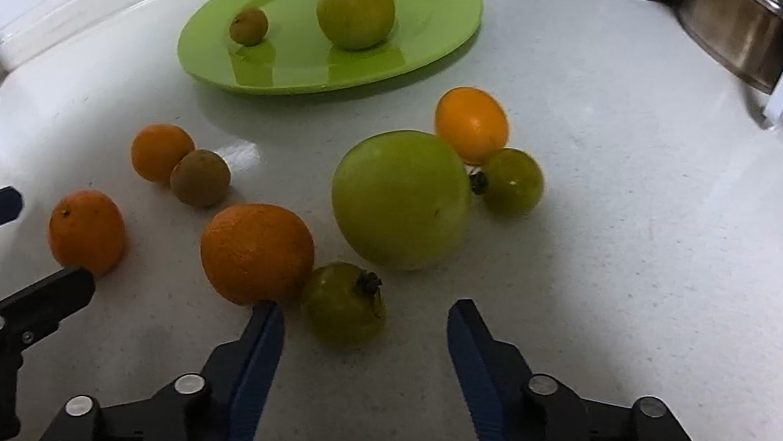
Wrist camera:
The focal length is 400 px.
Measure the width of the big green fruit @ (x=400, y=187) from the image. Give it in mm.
Just about 46 millimeters.

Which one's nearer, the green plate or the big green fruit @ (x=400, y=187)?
The big green fruit, I think.

